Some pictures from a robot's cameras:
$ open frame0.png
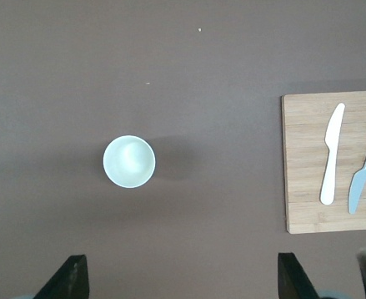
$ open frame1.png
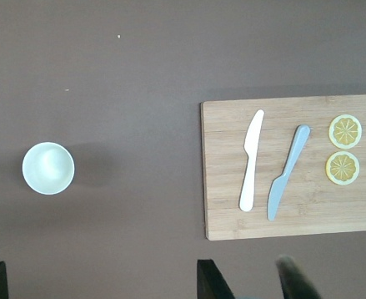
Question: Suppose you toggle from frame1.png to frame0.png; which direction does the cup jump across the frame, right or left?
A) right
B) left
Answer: A

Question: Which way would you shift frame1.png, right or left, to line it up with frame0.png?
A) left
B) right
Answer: B

